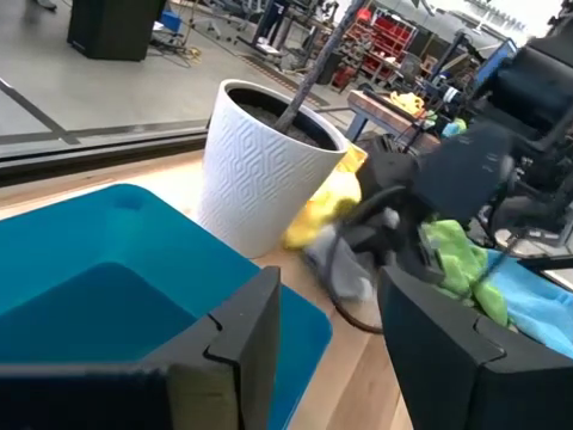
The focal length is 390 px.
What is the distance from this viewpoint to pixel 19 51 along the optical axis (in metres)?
2.631

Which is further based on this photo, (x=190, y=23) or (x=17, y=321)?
(x=190, y=23)

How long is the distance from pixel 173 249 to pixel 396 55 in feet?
15.532

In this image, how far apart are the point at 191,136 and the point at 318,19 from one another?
16.140 ft

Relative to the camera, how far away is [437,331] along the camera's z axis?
70mm

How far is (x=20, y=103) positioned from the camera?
214.8 cm

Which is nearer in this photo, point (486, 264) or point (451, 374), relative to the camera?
point (451, 374)

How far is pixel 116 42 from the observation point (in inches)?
122.23

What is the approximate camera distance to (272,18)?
4.986 meters

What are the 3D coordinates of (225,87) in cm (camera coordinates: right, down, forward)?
(-5.3, -11.1, 33.9)

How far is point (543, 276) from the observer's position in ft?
2.394

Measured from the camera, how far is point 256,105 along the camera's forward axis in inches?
15.74

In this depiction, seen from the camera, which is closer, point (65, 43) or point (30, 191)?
point (30, 191)

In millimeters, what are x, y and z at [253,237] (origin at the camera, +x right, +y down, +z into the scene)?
(-31, 22, 378)

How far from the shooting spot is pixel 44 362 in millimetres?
230

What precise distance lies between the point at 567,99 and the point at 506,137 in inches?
2.66

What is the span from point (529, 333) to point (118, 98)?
283.9 centimetres

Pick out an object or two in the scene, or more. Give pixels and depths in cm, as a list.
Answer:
- pot (260,161): 32.2 cm
